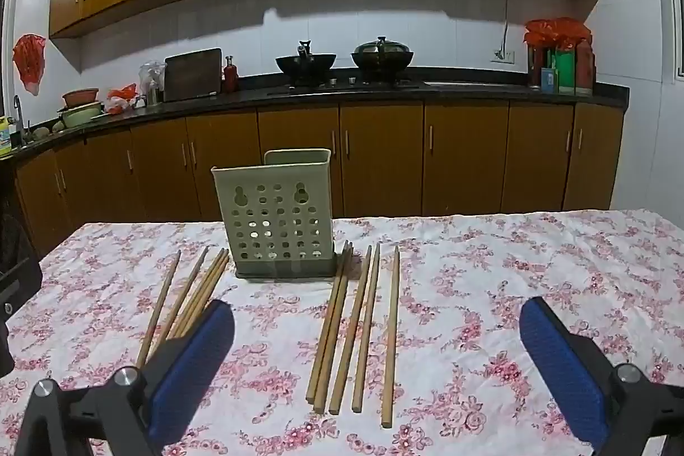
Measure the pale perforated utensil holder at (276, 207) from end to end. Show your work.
True span: about 15.6 cm
Endpoints: (270, 151), (276, 277)
Span in pixels = sqrt((276 - 270)^2 + (277 - 151)^2) = 126 px
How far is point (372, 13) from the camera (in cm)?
182.1
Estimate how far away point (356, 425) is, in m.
0.223
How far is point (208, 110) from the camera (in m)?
1.448
